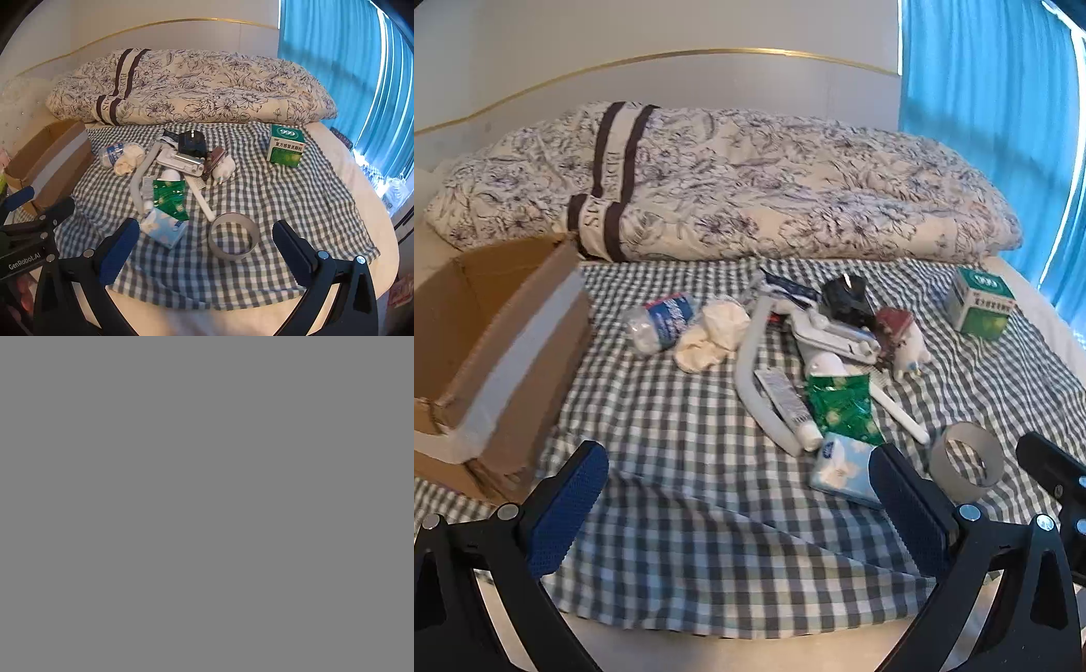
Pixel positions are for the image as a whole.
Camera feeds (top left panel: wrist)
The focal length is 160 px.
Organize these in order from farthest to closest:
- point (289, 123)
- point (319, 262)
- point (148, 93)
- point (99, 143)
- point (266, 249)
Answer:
point (148, 93) > point (289, 123) > point (99, 143) > point (266, 249) > point (319, 262)

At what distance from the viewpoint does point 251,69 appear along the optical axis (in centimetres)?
65.6

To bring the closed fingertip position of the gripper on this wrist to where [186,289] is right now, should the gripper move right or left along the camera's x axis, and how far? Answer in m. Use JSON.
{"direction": "left", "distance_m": 0.031}

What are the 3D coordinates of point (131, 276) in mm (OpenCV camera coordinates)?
(-114, 156, 186)

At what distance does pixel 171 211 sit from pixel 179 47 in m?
1.302

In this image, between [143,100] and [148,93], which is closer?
[143,100]

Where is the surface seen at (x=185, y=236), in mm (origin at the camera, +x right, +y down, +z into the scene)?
(-38, 110, 264)

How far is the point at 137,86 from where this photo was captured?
0.704 metres

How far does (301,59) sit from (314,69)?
168 millimetres

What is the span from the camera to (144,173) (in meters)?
0.380

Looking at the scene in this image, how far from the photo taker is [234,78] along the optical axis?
2.148 ft

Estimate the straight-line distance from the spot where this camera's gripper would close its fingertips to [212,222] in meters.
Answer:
0.143

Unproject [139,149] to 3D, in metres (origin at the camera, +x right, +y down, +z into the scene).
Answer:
(-0.168, -0.059, 0.371)

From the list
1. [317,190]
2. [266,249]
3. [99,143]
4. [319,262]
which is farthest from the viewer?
[99,143]

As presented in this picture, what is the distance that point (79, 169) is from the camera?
353 millimetres

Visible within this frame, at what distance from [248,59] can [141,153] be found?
0.765 metres

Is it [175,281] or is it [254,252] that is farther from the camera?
[254,252]

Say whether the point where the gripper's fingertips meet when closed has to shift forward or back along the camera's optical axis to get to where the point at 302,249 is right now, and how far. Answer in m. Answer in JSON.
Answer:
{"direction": "back", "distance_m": 0.063}

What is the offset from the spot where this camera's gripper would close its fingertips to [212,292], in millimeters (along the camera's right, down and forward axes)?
(8, 140, 60)

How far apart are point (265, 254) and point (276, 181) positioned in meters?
0.185

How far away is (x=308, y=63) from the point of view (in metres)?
0.986

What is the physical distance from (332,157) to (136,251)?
603 mm

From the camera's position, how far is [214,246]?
0.226 meters

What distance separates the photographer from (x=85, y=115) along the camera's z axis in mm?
594

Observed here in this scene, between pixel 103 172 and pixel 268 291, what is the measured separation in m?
0.474

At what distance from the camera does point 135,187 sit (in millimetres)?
336

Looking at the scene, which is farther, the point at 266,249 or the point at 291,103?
the point at 291,103
